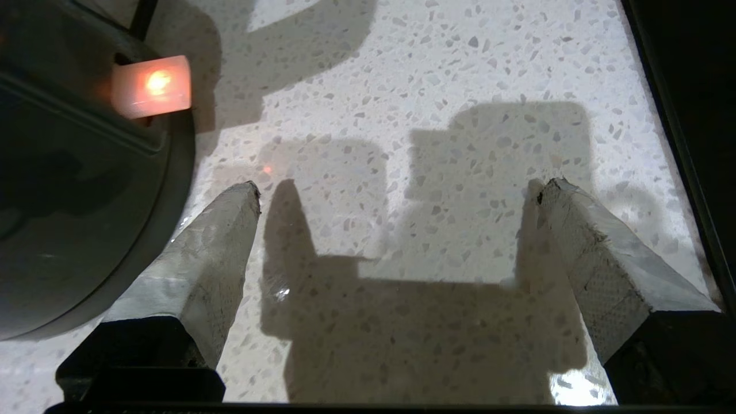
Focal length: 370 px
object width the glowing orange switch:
2.5 cm
